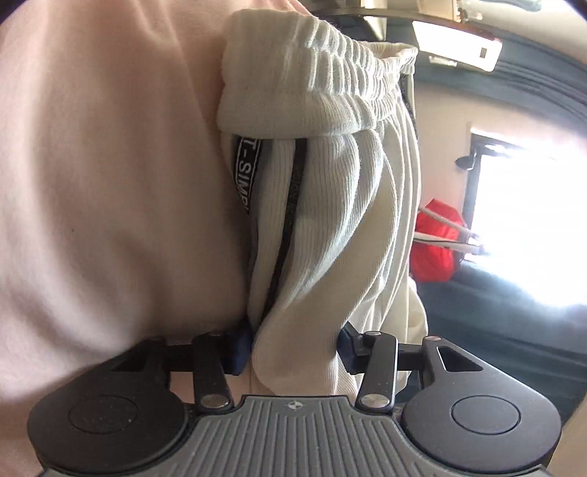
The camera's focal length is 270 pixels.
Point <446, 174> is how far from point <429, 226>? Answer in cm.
My estimate is 48.9 cm.

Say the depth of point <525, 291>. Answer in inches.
Maybe 47.6 in.

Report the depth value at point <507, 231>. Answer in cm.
The depth is 136.5 cm.

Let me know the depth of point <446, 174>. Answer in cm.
Around 139.9 cm.

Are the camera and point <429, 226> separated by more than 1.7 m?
No

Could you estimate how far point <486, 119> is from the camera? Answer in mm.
Around 1203 mm.

